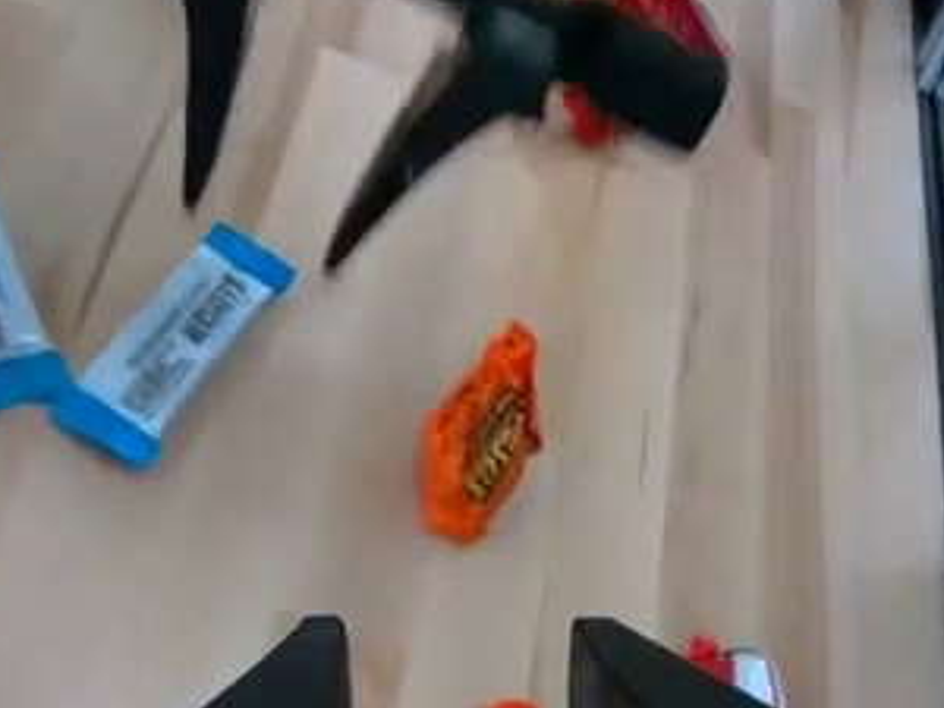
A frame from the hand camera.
Q1. Along whichever side is longest, how long is the orange wrapper @ 483,438?
A1. 6.6 centimeters.

Q2. The orange wrapper @ 483,438 — how wide is it in reality?
A2. 3.4 centimeters.

Q3. In this picture, how far from the camera is the orange wrapper @ 483,438?
A3. 33.7 centimeters.

